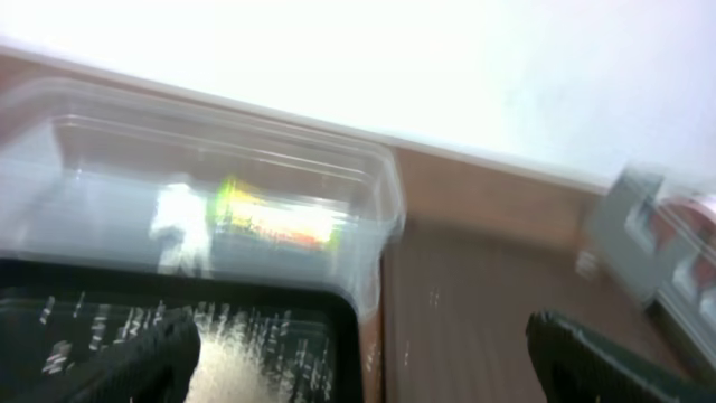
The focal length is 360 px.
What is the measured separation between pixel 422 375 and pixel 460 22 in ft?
1.50

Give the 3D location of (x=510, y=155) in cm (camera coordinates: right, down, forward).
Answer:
(26.2, -8.2, 63.3)

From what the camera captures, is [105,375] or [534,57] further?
[534,57]

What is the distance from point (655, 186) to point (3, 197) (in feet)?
2.29

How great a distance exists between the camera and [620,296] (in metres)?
0.43

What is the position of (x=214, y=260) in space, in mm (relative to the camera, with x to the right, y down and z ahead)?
(-117, 46, 289)

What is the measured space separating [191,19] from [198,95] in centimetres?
11.1

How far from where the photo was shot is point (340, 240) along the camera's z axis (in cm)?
27.3

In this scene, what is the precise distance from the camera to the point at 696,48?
52.9 cm

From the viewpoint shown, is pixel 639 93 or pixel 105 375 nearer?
pixel 105 375

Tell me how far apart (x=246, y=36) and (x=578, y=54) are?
0.49m

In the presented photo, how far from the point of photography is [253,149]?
36.0cm

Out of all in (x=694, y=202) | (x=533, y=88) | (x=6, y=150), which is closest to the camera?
(x=6, y=150)

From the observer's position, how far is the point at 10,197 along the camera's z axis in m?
0.24

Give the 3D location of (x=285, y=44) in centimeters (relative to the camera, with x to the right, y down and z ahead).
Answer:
(-10.9, -23.0, 52.8)

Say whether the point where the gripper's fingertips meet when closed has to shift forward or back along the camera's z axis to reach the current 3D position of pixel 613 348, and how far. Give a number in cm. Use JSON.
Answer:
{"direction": "back", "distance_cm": 2.6}

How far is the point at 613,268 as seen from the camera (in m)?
0.47

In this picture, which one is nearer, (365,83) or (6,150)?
(6,150)

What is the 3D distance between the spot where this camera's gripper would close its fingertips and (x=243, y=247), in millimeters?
200

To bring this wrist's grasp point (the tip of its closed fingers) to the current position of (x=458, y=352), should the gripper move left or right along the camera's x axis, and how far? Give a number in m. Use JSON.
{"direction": "right", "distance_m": 0.086}

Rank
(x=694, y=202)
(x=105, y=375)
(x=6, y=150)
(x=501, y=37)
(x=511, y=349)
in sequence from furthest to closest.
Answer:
(x=501, y=37)
(x=694, y=202)
(x=511, y=349)
(x=6, y=150)
(x=105, y=375)

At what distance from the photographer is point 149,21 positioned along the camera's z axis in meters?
0.51

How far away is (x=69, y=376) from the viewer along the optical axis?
62 mm

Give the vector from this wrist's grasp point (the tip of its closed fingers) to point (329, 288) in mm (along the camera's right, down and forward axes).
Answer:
(-25, 36, 202)

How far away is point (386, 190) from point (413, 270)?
0.11 metres

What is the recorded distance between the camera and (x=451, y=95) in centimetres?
57.0

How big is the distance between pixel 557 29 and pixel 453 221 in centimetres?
31.9
